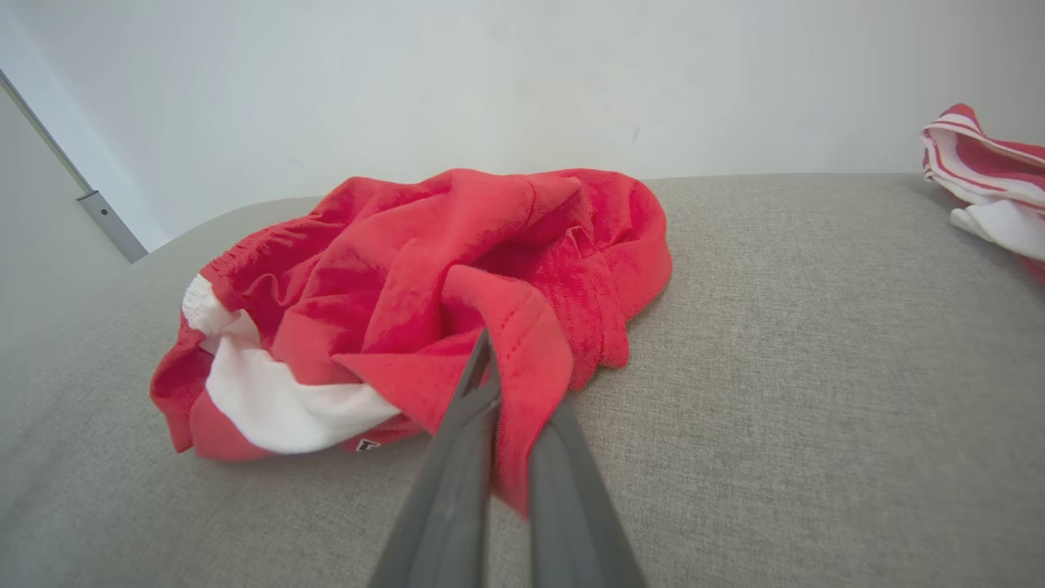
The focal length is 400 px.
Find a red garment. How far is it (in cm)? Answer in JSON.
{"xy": [457, 246], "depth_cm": 14.1}
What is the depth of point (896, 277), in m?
0.193
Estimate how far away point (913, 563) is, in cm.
10.9
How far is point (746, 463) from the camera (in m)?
0.140
